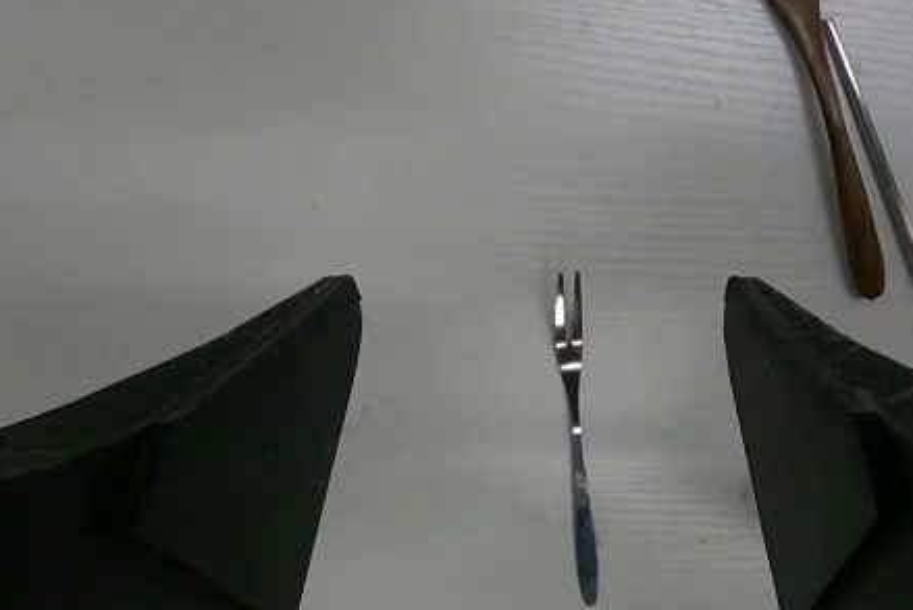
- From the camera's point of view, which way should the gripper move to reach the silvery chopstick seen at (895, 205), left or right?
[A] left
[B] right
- B
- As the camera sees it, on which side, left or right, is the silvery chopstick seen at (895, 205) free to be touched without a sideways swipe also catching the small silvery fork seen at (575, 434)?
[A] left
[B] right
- B
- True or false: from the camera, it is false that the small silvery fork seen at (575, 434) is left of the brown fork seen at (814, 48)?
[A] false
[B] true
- A
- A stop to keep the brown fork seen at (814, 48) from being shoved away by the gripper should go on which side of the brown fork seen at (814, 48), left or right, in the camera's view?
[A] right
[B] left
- A
